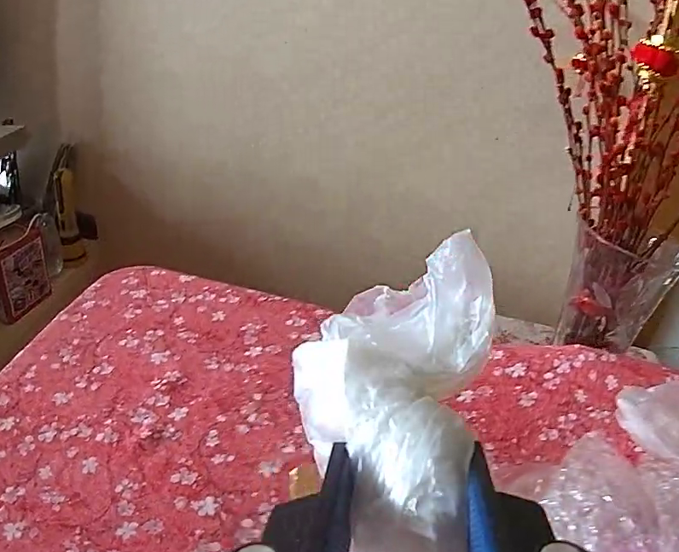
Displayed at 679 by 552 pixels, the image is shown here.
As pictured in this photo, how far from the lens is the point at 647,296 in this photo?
49.0cm

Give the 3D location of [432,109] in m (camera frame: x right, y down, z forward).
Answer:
(0.135, -0.256, 0.764)

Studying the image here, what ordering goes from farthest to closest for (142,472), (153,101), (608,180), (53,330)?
(153,101) > (608,180) > (53,330) > (142,472)

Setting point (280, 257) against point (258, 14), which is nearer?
point (258, 14)

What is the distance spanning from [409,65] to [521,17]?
0.182m

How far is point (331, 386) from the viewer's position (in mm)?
128

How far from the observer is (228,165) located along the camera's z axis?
0.884 meters

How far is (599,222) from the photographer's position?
1.562 ft

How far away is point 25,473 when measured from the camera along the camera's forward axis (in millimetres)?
222

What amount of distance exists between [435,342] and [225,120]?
0.790 meters

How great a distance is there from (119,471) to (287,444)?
0.295ft

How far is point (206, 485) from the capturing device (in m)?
0.235

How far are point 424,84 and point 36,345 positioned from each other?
639 mm

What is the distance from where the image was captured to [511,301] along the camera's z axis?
886mm

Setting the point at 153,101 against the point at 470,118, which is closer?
the point at 470,118

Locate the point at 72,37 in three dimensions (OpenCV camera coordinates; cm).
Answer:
(-50.9, -45.3, 81.8)

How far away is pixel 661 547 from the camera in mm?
159

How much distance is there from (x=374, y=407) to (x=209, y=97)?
2.681ft

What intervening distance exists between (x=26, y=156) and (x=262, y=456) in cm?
101.7

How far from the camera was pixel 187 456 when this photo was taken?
24.9 centimetres

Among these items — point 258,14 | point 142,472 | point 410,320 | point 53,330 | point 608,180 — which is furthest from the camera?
point 258,14

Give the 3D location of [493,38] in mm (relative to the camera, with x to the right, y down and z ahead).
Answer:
(213, -353, 689)

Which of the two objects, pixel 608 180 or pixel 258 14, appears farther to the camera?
pixel 258 14
